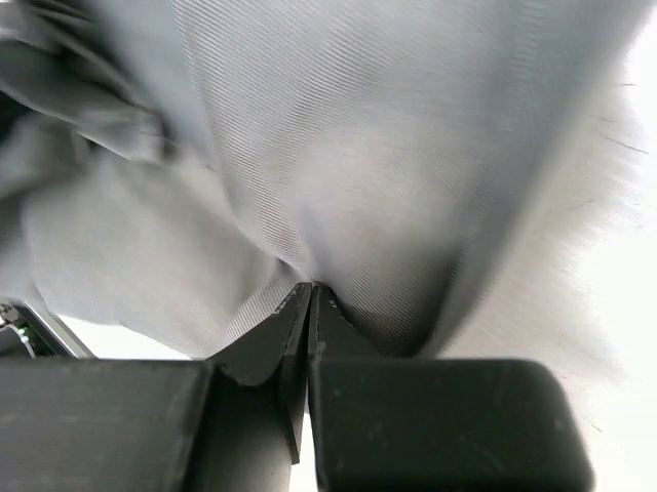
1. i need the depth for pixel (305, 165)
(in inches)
5 in
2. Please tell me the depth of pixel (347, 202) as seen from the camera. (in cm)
13 cm
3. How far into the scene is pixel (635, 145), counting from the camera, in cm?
11 cm
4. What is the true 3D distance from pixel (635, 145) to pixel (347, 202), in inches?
3 in
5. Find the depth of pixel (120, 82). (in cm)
17 cm
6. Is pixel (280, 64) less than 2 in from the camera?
no
